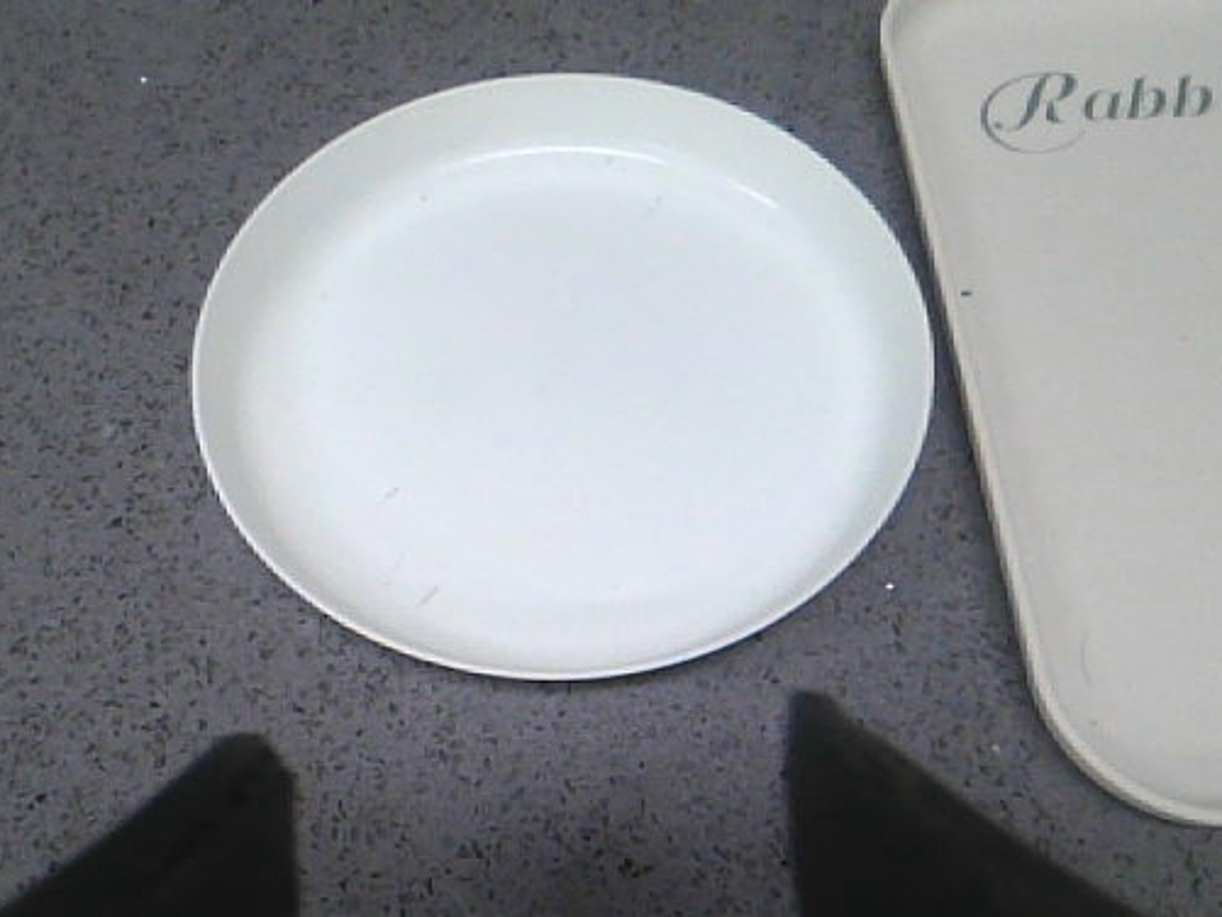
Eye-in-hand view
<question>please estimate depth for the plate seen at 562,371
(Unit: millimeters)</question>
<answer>About 318 mm.</answer>
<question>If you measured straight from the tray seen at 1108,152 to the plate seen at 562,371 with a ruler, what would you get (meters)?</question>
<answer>Around 0.171 m.</answer>
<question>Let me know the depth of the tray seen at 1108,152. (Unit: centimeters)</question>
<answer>34.4 cm or so.</answer>
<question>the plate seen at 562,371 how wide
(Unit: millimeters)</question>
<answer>My estimate is 182 mm.</answer>
